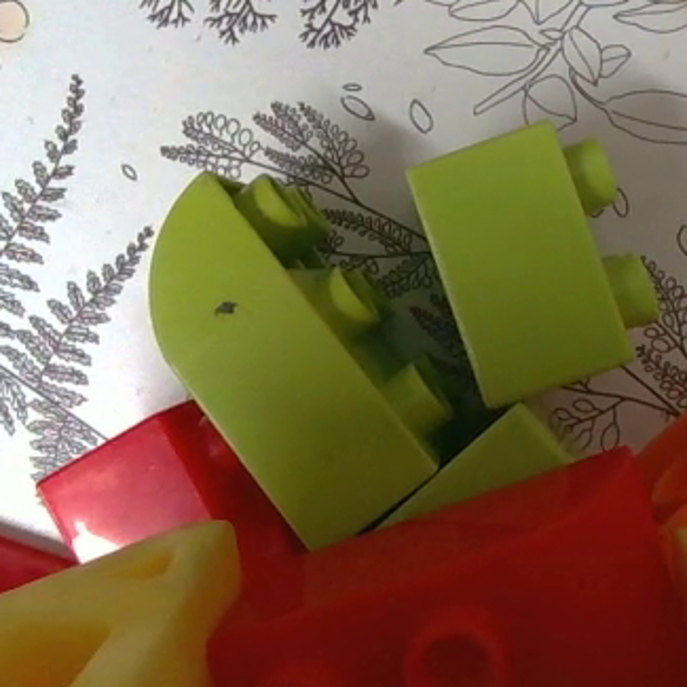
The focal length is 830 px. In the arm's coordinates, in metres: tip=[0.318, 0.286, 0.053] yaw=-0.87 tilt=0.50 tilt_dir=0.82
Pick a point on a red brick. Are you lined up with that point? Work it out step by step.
Red brick: pixel (440, 561)
Spot straight below the gripper: (456, 565)
Offset right in the picture ~ 0.000 m
Offset up in the picture ~ 0.004 m
Picture right, in the arm's axes = (cos(yaw), sin(yaw)) = (cos(-0.87), sin(-0.87)) = (0.645, -0.764)
Picture up, in the arm's axes = (-sin(yaw), cos(yaw)) = (0.764, 0.645)
Move = offset right * picture right + offset up * picture up = 0.000 * (0.645, -0.764) + 0.004 * (0.764, 0.645) = (0.003, 0.003) m
Target = tip + move = (0.318, 0.286) + (0.003, 0.003) = (0.321, 0.289) m
Distance to move = sqrt(0.003**2 + 0.003**2) = 0.004 m
Lined up (within 0.02 m)? 0.004 < 0.02, so yes
